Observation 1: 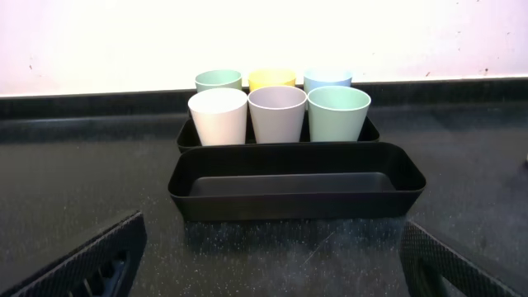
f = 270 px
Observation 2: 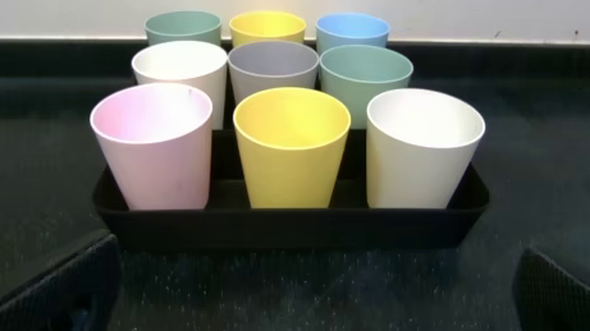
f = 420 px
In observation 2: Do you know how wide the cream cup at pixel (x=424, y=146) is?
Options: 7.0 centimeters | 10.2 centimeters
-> 7.0 centimeters
